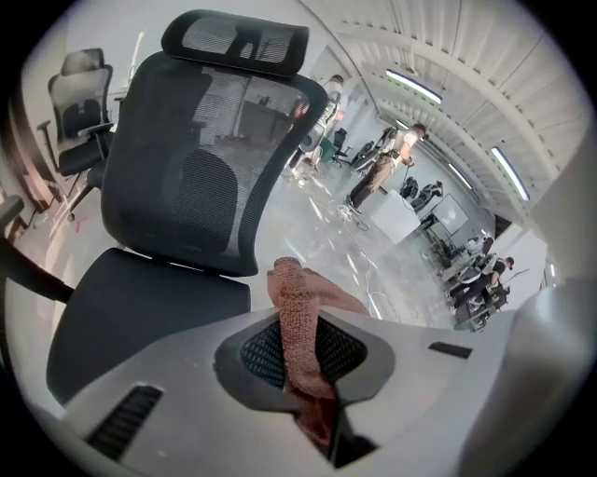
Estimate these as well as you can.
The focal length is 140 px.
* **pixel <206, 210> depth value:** 11.2 inches
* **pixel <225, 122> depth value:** 9.0 inches
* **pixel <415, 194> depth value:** 153.6 inches
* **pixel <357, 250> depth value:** 62.9 inches
